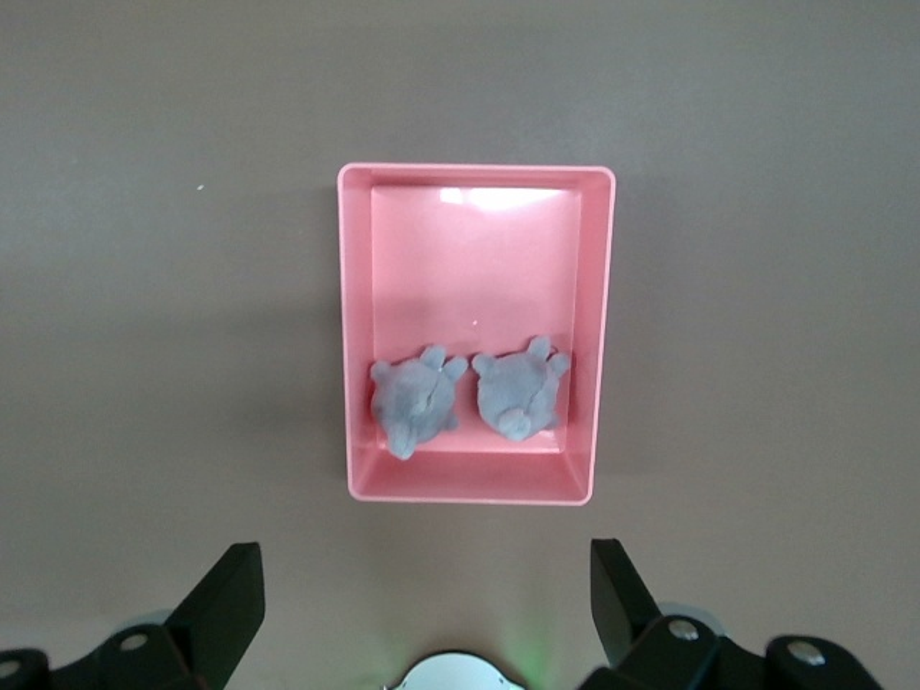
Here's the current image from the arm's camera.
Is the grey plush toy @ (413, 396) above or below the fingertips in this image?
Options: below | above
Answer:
above
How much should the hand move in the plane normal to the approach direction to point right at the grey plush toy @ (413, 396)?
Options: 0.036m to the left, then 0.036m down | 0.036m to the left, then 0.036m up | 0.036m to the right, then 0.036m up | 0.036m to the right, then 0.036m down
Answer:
0.036m to the left, then 0.036m down
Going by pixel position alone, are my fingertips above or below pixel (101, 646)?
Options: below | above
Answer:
above
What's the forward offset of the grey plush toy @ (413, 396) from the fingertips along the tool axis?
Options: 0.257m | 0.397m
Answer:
0.397m
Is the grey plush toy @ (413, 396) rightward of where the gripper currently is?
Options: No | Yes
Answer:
No
